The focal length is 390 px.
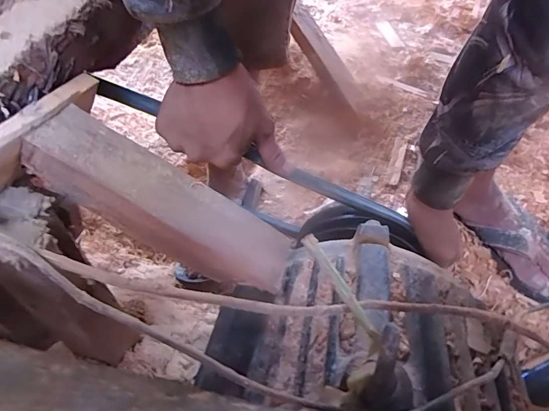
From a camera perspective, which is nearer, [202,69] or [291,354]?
[291,354]

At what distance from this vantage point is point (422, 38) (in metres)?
1.037

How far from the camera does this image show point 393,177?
2.287 feet

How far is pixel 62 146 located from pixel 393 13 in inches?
44.92

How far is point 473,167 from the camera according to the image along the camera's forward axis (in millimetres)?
358

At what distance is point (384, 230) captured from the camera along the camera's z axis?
323 millimetres

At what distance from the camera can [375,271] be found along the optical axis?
0.290m

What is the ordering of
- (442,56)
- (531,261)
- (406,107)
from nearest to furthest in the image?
(531,261) → (406,107) → (442,56)

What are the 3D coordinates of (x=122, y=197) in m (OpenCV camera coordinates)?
(-0.105, -0.006, 0.269)

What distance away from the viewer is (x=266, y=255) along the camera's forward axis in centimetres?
29.3

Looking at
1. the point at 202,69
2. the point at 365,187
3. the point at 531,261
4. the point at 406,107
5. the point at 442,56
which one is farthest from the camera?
the point at 442,56

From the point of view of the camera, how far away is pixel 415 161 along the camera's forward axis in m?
0.712

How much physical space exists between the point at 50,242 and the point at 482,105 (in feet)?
1.134

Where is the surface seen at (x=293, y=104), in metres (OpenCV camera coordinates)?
(0.040, -0.208, 0.800)

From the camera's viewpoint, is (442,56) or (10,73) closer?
(10,73)

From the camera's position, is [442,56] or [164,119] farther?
[442,56]

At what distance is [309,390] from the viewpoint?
229mm

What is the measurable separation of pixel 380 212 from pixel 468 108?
0.427 feet

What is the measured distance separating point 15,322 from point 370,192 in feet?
1.763

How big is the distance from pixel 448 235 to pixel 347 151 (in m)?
0.372

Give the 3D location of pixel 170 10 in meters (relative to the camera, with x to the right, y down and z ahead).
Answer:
(-0.076, -0.143, 0.285)

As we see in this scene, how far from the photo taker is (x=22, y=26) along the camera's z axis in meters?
0.264

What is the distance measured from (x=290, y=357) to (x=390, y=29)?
1068mm
